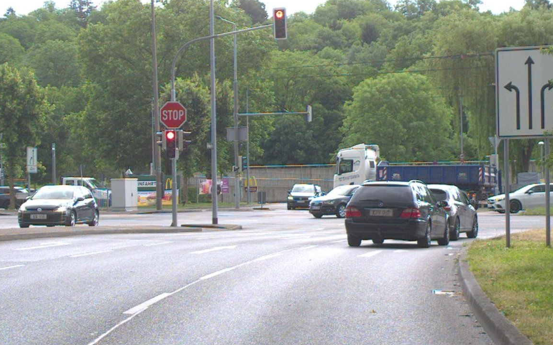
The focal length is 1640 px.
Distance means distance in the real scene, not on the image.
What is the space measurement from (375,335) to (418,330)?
74cm

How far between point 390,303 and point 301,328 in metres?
3.36

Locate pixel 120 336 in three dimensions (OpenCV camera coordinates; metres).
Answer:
(-1.37, 1.44, 14.44)

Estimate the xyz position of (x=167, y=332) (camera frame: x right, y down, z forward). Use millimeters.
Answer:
(-993, 1449, 14923)

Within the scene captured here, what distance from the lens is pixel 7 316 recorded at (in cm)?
1624

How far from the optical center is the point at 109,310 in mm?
17070

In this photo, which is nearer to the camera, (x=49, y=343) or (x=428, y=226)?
(x=49, y=343)

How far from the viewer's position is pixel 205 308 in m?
17.5

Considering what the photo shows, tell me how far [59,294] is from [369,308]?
12.3 feet

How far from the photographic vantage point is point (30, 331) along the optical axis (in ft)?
48.3

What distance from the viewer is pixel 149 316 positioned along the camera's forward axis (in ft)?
54.4

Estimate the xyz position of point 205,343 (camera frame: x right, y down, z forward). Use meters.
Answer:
(-0.60, 1.46, 14.00)

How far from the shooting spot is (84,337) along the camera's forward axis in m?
14.3

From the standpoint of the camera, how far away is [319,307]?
59.3 ft

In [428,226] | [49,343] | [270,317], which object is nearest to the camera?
[49,343]

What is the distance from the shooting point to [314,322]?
53.6 feet

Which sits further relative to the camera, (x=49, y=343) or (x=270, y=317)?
(x=270, y=317)

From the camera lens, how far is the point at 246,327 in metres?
15.5

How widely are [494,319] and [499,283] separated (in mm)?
4099

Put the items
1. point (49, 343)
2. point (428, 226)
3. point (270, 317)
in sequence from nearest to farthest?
point (49, 343) → point (270, 317) → point (428, 226)

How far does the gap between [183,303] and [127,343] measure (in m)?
4.02

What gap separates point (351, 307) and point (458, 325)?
1979 millimetres
